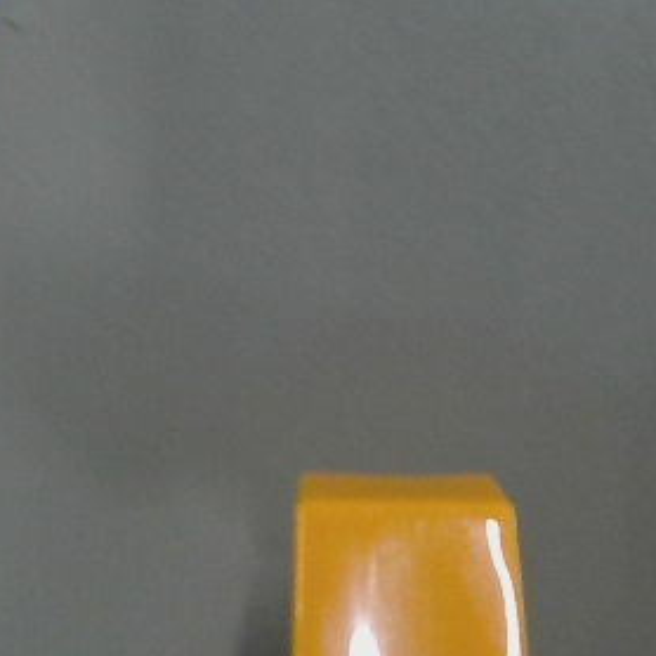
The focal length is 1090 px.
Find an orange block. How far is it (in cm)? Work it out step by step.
Location: (407, 562)
Edge pixels: (293, 613), (522, 613)
Apparent span = 522 - 293 = 229 px
True span ≈ 3.1 cm
Depth = focal length · true span / apparent span = 1090 · 3.1 / 229 = 14.8 cm
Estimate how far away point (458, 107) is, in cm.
22.0
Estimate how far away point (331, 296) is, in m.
0.217
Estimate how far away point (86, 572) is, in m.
0.214
